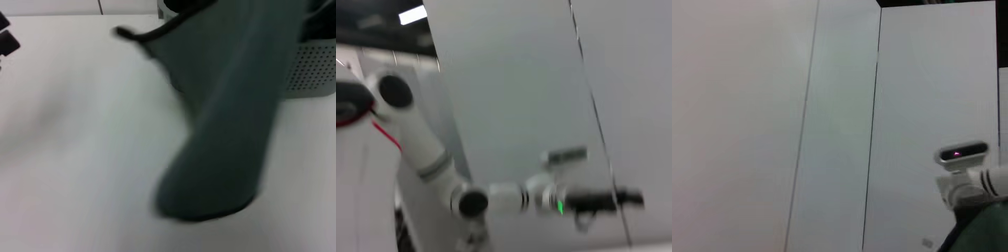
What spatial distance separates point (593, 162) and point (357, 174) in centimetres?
60.2

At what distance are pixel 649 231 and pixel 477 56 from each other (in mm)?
642

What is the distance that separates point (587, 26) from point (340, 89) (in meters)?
0.61

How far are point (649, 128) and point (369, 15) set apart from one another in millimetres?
3324

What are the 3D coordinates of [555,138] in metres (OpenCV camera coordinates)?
(0.129, 0.031, 0.845)

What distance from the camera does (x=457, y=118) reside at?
921mm

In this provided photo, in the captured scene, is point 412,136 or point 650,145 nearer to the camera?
point 412,136

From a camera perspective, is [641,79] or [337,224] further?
[641,79]

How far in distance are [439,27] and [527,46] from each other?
0.864 feet

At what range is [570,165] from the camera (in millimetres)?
850

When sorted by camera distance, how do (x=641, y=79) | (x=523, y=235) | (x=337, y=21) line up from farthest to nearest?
(x=337, y=21) > (x=523, y=235) > (x=641, y=79)

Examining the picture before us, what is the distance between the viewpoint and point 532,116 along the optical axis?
851 mm

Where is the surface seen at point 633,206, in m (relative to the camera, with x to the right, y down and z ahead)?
(0.323, 0.204, 0.823)

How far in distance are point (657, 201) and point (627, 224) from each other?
98 millimetres

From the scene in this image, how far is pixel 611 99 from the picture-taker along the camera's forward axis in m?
0.78

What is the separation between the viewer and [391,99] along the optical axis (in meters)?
0.50

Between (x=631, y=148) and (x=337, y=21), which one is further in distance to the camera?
(x=337, y=21)

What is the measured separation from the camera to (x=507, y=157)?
2.950 ft

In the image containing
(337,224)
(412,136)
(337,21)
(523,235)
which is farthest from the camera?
(337,21)

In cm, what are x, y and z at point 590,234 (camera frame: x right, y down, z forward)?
(22.8, 29.7, 88.0)

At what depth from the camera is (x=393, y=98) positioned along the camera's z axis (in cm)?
50.0

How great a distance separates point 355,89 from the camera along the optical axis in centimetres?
33.0

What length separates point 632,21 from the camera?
73.6 centimetres
